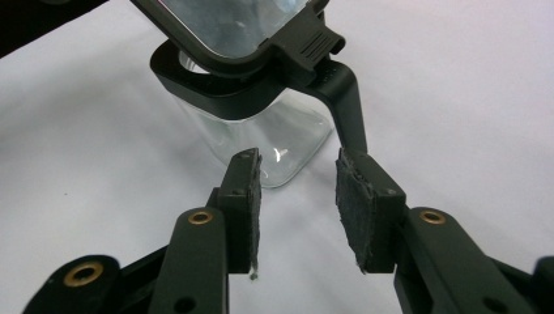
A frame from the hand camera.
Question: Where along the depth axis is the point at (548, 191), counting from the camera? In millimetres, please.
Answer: about 138mm

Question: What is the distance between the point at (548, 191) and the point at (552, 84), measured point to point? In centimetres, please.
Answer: about 7.8cm

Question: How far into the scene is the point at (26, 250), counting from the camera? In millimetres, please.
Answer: about 195mm

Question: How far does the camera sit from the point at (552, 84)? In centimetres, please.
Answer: about 17.2cm

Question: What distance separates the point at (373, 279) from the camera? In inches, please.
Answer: about 5.3in

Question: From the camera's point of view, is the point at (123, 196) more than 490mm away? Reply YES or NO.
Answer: NO

